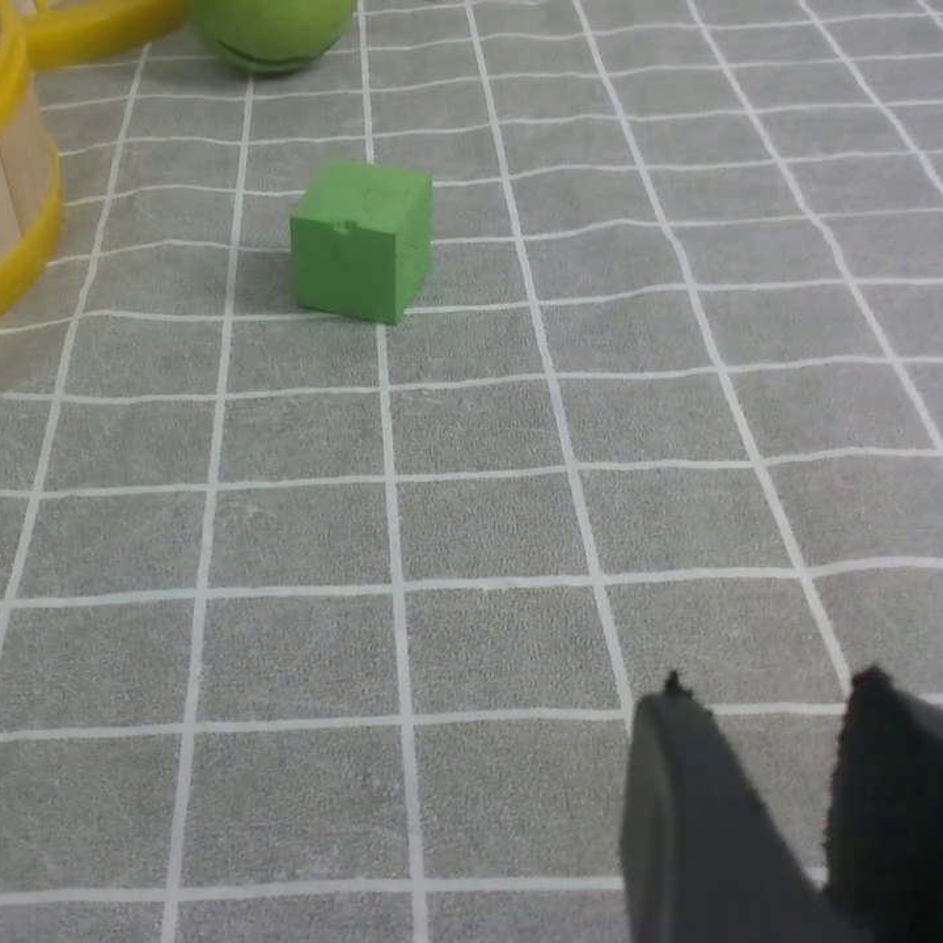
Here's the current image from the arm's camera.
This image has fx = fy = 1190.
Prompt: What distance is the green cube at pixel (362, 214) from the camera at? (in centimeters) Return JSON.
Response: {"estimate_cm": 36}

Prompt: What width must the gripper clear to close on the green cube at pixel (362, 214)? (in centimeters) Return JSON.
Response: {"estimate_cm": 5}

